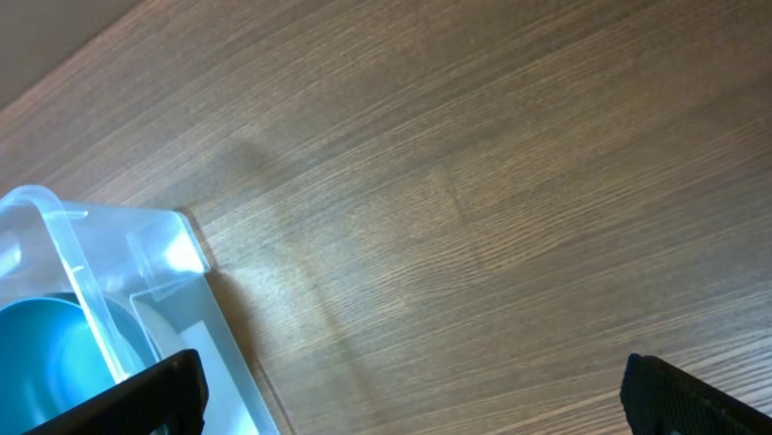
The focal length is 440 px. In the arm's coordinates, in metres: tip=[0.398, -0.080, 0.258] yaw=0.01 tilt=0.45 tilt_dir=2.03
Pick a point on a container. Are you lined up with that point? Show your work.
Container: pixel (115, 256)
Going straight down, the gripper lands at: (496, 247)
Gap right in the image: about -0.282 m
Gap up in the image: about -0.005 m
Image right, in the arm's axes = (cos(yaw), sin(yaw)) = (cos(0.01), sin(0.01)) = (1.000, 0.010)
Image up, in the arm's axes = (-sin(yaw), cos(yaw)) = (-0.010, 1.000)
Move = gap right * image right + gap up * image up = -0.282 * (1.000, 0.010) + (-0.005) * (-0.010, 1.000) = (-0.282, -0.008) m
New position = tip + move = (0.398, -0.080) + (-0.282, -0.008) = (0.116, -0.088) m
Distance to move = sqrt((-0.282)^2 + (-0.008)^2) = 0.282 m
Lined up (within 0.02 m)? 0.282 >= 0.02, so no
